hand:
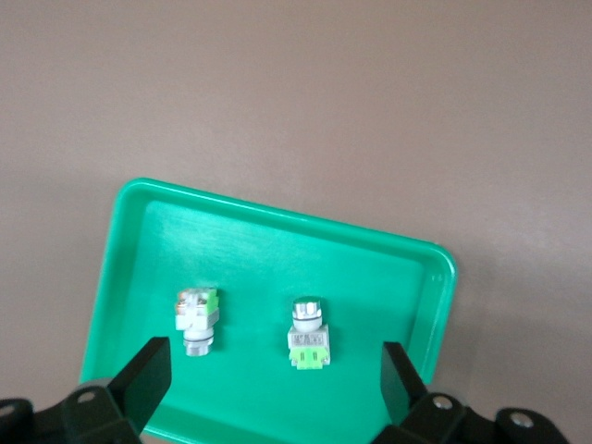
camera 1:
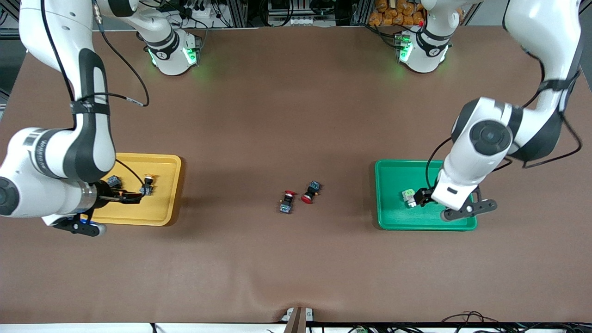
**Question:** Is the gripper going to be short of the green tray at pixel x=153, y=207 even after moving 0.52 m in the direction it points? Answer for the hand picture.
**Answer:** No.

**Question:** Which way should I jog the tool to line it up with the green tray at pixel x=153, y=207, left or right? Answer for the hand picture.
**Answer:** I'm going with left.

